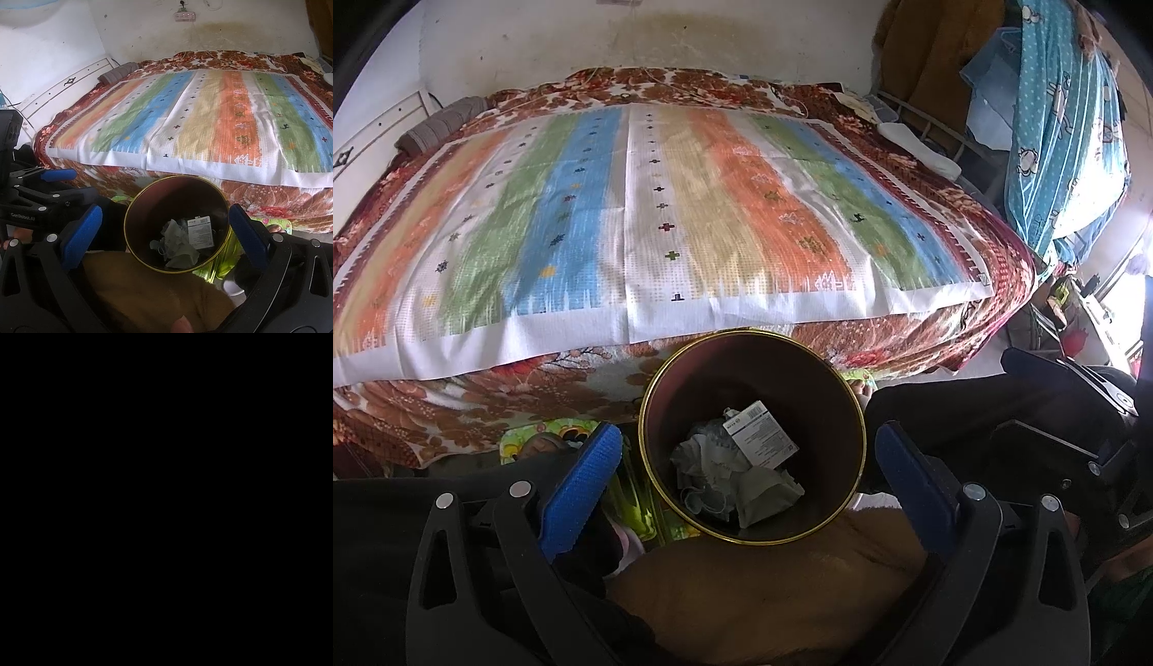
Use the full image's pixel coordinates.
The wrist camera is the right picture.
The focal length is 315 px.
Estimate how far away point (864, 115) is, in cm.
102.4
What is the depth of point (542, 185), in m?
0.405
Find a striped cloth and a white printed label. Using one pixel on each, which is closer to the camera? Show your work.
Striped cloth: pixel (640, 216), depth ≈ 38.3 cm
White printed label: pixel (761, 425), depth ≈ 45.6 cm
Depths: 38.3 < 45.6
Answer: striped cloth
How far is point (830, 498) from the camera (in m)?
0.314
